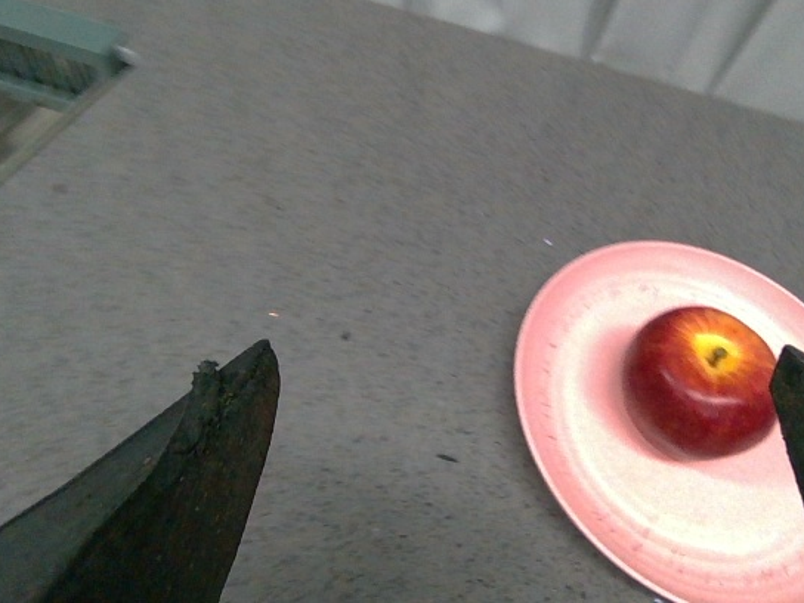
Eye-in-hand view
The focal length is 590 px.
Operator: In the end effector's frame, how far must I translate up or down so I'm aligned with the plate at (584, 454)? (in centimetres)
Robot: down by 19.1
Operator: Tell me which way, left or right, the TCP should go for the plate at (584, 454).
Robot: right
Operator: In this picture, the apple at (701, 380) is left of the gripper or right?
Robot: right
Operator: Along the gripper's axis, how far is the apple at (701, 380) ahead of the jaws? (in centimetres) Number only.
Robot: 14.0
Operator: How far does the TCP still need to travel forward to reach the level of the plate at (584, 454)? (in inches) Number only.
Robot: 5.9
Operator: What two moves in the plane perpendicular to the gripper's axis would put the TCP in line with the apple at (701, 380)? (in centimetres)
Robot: right by 10.6, down by 13.0
